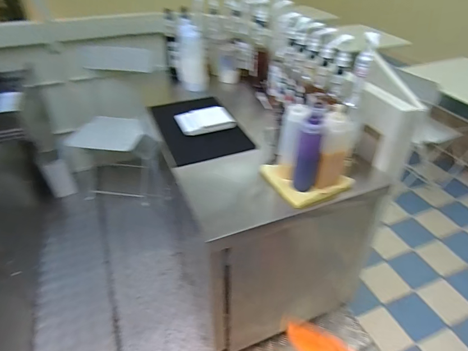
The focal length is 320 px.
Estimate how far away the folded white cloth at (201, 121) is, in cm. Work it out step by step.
Endpoints: (178, 126), (231, 115)
True span ≈ 20.9 cm
Apparent span = √((231 - 178)² + (126 - 115)²) = 54 px
Distance = focal length · true span / apparent span = 320 · 20.9 / 54 = 123.9 cm
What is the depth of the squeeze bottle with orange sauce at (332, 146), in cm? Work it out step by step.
Endpoints: (341, 104), (329, 186)
True span ≈ 22.8 cm
Apparent span = √((341 - 329)² + (186 - 104)²) = 83 px
Distance = focal length · true span / apparent span = 320 · 22.8 / 83 = 87.9 cm
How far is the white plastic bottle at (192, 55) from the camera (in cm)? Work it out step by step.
Endpoints: (191, 21), (191, 91)
True span ≈ 33.1 cm
Apparent span = 91 - 21 = 70 px
Distance = focal length · true span / apparent span = 320 · 33.1 / 70 = 151.3 cm
